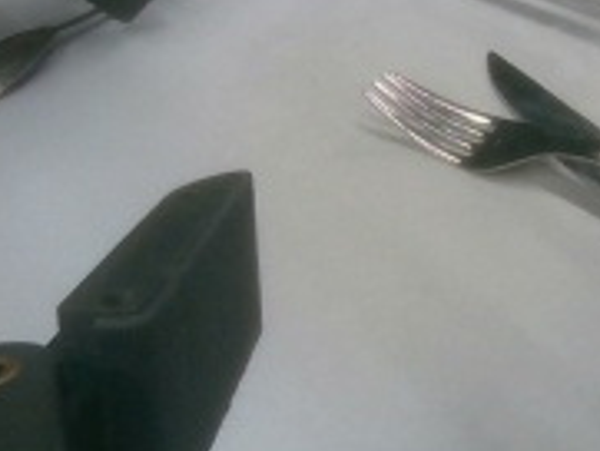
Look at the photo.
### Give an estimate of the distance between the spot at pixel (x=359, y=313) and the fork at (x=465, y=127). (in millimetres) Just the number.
75

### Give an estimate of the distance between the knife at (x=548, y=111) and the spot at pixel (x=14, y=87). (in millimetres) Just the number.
222

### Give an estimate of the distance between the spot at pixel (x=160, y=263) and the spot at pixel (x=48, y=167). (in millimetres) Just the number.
215

